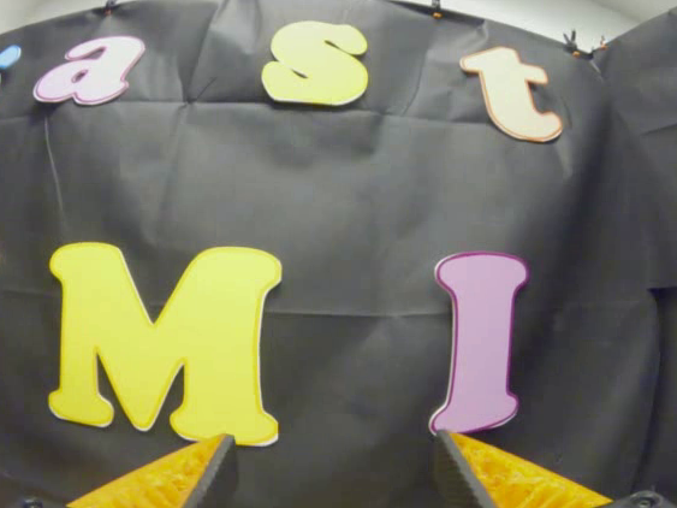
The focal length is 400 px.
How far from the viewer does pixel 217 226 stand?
48.2 centimetres

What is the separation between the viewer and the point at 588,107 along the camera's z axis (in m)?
0.62

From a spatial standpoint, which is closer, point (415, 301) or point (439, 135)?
point (415, 301)

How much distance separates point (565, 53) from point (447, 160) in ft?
1.76

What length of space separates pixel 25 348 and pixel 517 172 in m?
0.81

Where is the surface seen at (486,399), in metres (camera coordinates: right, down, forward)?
(0.203, 0.220, 0.463)

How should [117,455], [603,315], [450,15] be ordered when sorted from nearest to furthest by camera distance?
1. [117,455]
2. [603,315]
3. [450,15]

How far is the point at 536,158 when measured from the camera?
574mm

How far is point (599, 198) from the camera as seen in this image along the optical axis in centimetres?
57.5

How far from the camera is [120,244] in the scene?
0.46 m

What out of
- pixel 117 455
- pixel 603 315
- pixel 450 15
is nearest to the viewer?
pixel 117 455

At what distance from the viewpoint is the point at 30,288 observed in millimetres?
421

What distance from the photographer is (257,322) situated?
45.1cm

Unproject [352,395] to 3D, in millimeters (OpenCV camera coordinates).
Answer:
(18, 195, 440)

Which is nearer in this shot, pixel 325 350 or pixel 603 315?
pixel 325 350

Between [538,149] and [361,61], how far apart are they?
350mm

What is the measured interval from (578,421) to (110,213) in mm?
811

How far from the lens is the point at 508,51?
646 millimetres

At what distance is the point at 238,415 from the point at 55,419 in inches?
10.92

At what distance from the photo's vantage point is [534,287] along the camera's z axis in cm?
51.4

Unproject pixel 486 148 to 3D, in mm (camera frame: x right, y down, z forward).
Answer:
(240, -197, 575)

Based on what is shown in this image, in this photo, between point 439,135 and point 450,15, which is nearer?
point 439,135

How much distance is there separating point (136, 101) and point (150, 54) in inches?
5.34
